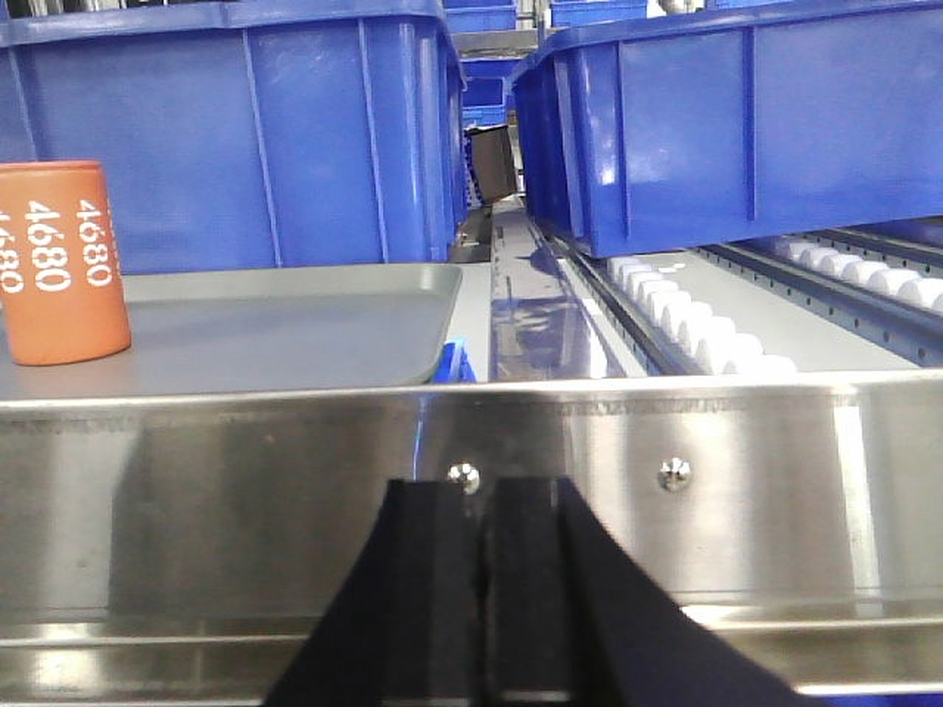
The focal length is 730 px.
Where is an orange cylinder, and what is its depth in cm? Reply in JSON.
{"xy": [61, 279], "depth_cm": 29.9}
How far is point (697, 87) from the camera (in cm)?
57.9
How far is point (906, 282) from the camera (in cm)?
44.3
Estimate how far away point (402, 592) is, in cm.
8.4
